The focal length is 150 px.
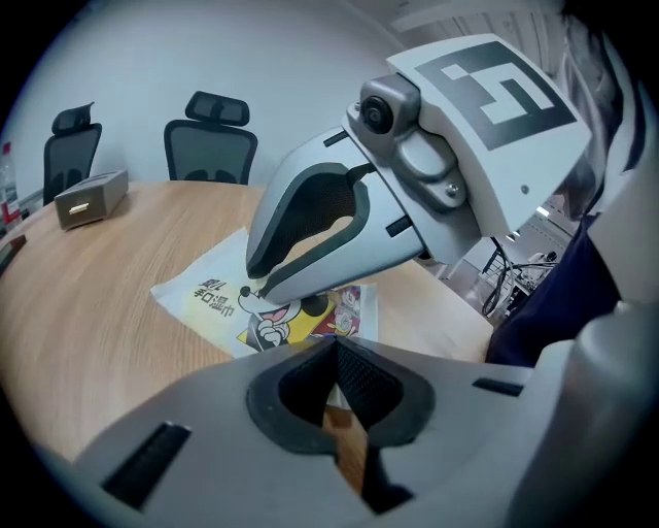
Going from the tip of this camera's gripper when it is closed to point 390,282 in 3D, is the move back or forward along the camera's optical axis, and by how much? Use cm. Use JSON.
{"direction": "forward", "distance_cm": 14.2}

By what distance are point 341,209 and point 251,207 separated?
320 millimetres

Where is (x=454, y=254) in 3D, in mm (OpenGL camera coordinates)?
(77, 5, -82)

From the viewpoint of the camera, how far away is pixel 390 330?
0.160 meters

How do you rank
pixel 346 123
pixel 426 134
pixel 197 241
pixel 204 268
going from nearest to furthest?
pixel 426 134 < pixel 346 123 < pixel 204 268 < pixel 197 241

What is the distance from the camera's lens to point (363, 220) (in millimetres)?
97

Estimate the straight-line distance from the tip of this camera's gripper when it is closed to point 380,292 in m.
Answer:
0.125

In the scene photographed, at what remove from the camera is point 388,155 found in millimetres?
82

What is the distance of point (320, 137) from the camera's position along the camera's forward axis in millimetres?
102

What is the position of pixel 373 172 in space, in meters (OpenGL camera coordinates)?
(0.028, 0.060, -0.094)

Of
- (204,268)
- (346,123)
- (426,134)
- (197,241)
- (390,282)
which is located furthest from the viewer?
(390,282)

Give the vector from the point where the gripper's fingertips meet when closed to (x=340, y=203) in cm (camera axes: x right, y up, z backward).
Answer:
(-0.1, 10.1, -1.3)

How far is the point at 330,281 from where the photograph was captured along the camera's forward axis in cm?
10.2

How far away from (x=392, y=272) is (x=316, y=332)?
22.7 cm

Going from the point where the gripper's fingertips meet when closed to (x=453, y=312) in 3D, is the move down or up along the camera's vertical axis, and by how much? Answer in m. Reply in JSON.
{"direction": "down", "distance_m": 0.038}

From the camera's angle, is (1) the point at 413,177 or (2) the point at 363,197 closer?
(1) the point at 413,177

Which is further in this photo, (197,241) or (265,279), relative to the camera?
(197,241)

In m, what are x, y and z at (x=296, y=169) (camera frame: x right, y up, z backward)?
(-0.026, 0.069, -0.105)

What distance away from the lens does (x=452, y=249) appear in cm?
8.2

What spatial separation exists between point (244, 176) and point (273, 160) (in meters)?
0.531

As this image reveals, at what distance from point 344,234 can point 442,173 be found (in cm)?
6.9

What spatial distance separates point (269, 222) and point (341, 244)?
0.187 feet

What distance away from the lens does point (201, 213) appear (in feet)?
0.820

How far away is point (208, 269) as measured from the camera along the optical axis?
0.114m

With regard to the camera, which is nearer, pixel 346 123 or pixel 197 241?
pixel 346 123

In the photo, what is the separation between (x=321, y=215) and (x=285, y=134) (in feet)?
4.893

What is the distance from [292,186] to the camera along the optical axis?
4.16 inches
